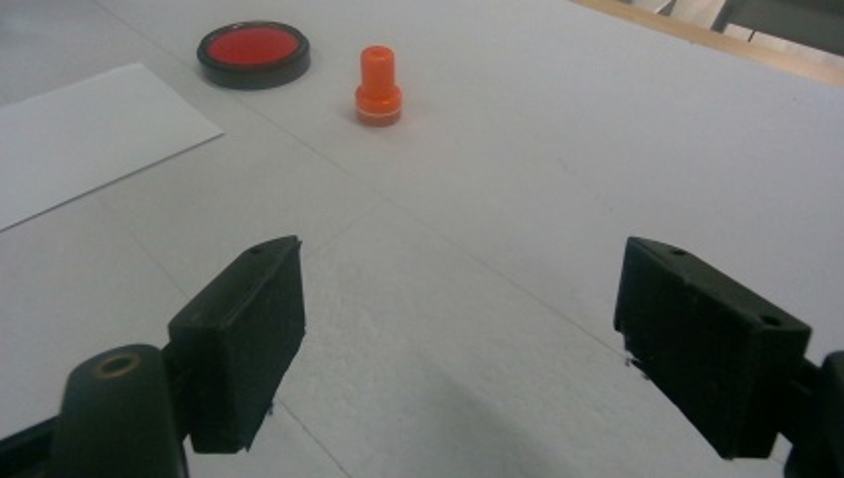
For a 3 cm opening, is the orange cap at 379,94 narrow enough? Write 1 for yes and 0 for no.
1
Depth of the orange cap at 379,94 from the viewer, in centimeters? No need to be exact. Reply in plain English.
The orange cap at 379,94 lies at roughly 23 cm from the camera.
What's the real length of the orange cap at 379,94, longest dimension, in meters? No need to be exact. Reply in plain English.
The longest side of the orange cap at 379,94 is approximately 0.04 m.
